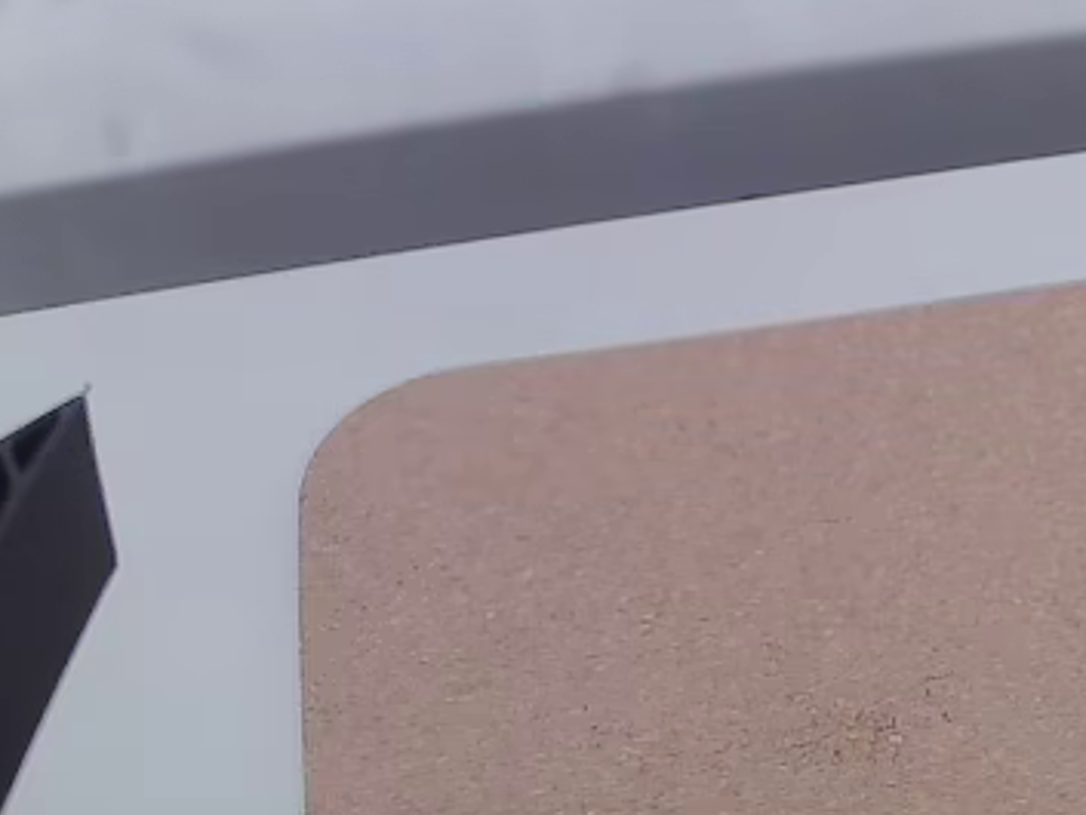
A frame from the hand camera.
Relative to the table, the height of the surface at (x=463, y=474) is 0.0 centimetres.
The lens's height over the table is 35.5 centimetres.
